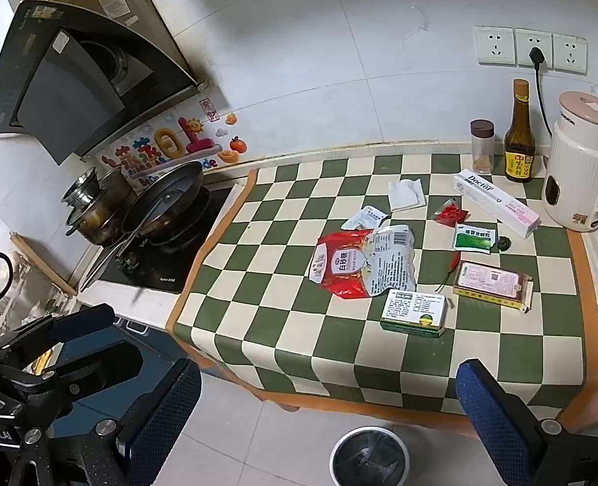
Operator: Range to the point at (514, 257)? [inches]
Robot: Approximately 17.6 in.
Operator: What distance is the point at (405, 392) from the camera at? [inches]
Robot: Approximately 17.4 in.
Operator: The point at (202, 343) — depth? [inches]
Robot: Approximately 24.0 in.
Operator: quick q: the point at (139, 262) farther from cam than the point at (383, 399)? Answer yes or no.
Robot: Yes.
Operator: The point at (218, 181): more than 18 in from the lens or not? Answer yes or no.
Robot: Yes.
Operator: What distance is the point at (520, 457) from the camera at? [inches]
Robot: Approximately 2.0 in.
